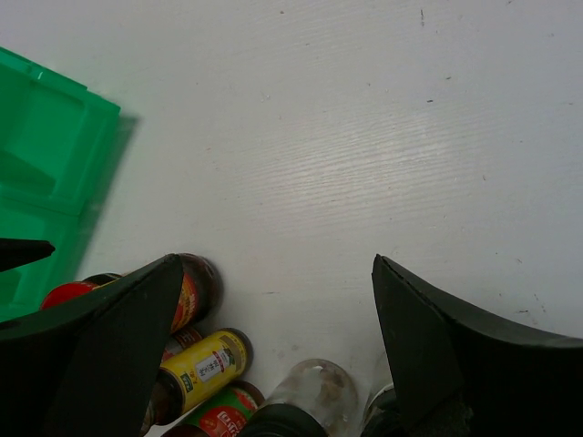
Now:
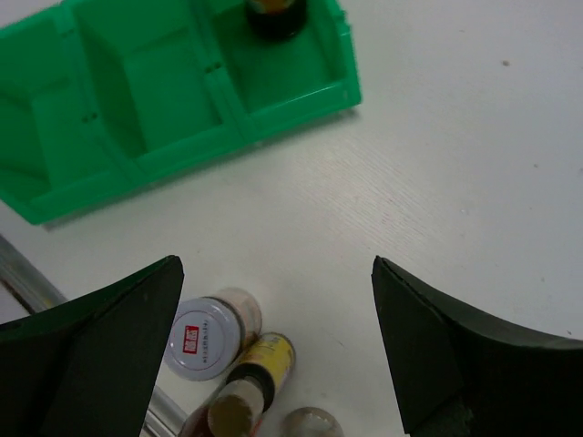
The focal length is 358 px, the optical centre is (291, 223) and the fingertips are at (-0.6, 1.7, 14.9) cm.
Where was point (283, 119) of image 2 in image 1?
[78, 174]
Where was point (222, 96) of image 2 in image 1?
[12, 200]
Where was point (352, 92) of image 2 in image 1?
[102, 108]
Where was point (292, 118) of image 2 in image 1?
[84, 167]
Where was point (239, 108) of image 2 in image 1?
[34, 197]
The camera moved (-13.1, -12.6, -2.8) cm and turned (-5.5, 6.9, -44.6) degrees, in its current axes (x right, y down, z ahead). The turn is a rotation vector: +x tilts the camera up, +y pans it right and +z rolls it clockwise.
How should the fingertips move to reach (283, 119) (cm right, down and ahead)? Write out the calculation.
Same point in image 1: (78, 174)
Lens distortion: small
Without the rotation = (78, 174) rotated by (5.5, -6.9, 44.6) degrees = (133, -32)
Disparity in y = -32 - 119 = -151 px
Pixels from centre = -32 - 223 = -255 px
Depth = (focal length · move down - pixels from centre · move ahead) / disparity = (358 · (-12.6) - (-255) · (-2.8)) / (-151) = (-4510.8 - 714) / (-151) = -5224.8 / (-151) = 34.6 cm
Right of the camera = (x - centre x) · depth / focal length = (283 - 291) · 34.6 / 358 = -0.8 cm
Down from the camera = (y - centre y) · depth / focal length = (119 - 223) · 34.6 / 358 = -10.1 cm
Offset = (right, down, depth) - fingertips = (-0.8, -10.1, 34.6) - (-0.6, 1.7, 14.9) = (-0.2, -11.8, 19.7) cm
Between the fingers? no
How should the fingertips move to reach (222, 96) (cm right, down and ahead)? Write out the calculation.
Same point in image 1: (12, 200)
Lens distortion: small
Without the rotation = (12, 200) rotated by (5.5, -6.9, 44.6) degrees = (55, -71)
Disparity in x = 55 - 222 = -167 px
Pixels from centre = 55 - 291 = -236 px
Depth = (focal length · move right - pixels from centre · move ahead) / disparity = (358 · (-13.1) - (-236) · (-2.8)) / (-167) = (-4689.8 - 660.8) / (-167) = -5350.6 / (-167) = 32.0 cm
Right of the camera ≈ -6.2 cm
Down from the camera ≈ -11.5 cm
Offset = (right, down, depth) - fingertips = (-6.2, -11.5, 32.0) - (-0.6, 1.7, 14.9) = (-5.6, -13.2, 17.1) cm
Between the fingers? no
